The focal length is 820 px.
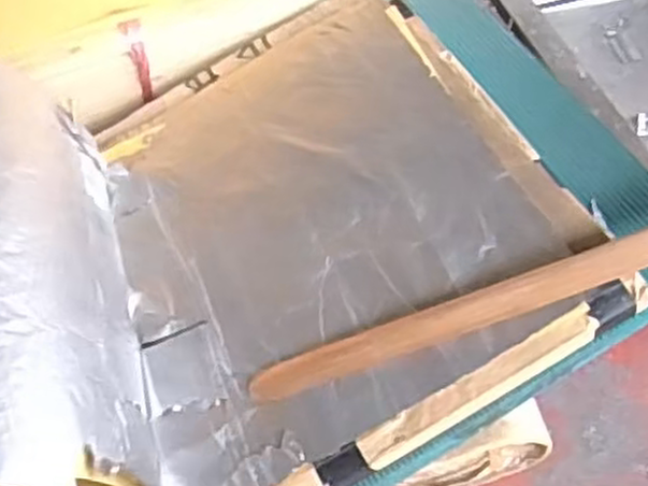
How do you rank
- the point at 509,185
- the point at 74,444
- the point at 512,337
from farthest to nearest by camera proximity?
the point at 509,185, the point at 512,337, the point at 74,444

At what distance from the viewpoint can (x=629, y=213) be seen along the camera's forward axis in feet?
1.057

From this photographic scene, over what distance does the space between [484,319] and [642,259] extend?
0.059 meters

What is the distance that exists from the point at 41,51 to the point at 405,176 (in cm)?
19.9

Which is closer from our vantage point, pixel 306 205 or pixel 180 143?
pixel 306 205

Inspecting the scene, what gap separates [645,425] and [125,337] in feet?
0.712

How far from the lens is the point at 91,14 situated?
0.422 meters

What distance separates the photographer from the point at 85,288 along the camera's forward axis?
0.320 metres

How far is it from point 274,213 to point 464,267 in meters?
0.091

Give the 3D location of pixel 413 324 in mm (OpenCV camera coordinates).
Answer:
(33, 30, 301)

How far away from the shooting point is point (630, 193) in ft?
1.076

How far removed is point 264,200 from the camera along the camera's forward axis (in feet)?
1.199

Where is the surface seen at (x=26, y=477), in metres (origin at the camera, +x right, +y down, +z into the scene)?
(-0.088, 0.070, 0.249)

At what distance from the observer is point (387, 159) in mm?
354

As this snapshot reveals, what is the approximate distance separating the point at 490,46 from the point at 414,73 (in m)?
0.045

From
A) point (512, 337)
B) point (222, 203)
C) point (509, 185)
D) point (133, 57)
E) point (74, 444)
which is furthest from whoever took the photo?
point (133, 57)

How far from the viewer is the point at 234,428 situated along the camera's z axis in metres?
0.310

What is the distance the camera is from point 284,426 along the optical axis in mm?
305

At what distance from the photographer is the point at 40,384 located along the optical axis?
0.272 meters

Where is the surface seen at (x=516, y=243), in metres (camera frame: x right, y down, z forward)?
(0.075, 0.000, 0.313)

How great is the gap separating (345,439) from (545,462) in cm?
9.4

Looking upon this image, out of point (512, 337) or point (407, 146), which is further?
point (407, 146)

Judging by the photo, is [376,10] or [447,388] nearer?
[447,388]
